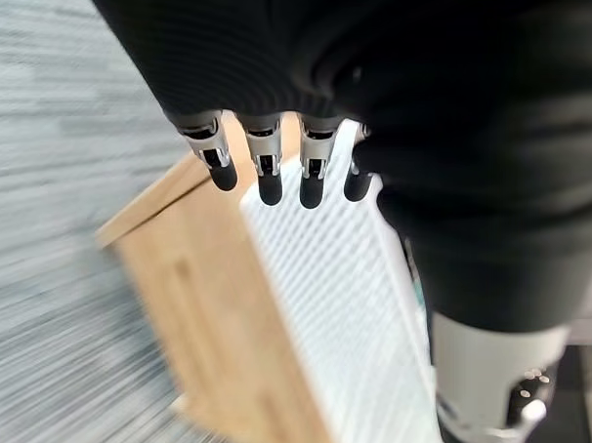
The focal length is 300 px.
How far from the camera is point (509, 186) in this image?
0.046 metres

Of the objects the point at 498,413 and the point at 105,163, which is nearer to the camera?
the point at 498,413

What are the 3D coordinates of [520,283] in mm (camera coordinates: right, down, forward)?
(38, 11, 50)

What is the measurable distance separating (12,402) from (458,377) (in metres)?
0.559

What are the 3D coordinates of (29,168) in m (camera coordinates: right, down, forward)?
(-0.390, -0.077, 0.451)

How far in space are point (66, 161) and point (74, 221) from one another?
0.095 m

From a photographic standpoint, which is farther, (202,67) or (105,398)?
(105,398)

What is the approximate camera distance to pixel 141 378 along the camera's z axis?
0.492 meters

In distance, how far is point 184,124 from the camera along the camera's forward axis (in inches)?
4.18

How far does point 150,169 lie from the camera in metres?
0.575

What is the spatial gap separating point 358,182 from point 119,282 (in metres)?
0.497

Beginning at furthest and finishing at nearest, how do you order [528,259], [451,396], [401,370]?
[401,370] → [451,396] → [528,259]

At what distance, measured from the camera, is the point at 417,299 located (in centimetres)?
21.1

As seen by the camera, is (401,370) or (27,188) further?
(27,188)

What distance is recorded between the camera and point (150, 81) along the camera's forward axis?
77mm

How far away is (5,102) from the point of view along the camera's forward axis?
44.5cm

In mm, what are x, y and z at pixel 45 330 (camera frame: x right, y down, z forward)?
(-358, 156, 423)

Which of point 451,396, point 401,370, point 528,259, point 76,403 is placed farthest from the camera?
point 76,403

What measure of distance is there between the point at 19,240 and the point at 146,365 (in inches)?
10.56

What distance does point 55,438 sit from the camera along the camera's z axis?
1.314ft

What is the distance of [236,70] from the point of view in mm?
69

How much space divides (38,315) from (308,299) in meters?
0.416

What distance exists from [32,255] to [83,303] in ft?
0.321
